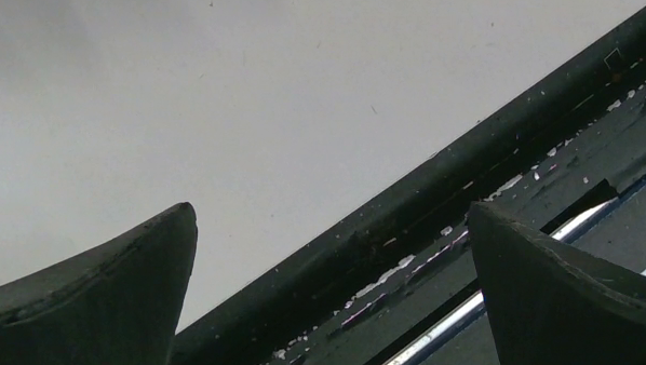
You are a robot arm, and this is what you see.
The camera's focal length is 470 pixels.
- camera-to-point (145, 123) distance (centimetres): 21
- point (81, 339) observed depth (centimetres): 9
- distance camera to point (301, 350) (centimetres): 25
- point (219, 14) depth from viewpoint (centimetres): 20
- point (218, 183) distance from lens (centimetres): 22
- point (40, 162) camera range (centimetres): 20
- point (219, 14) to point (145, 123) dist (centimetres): 6
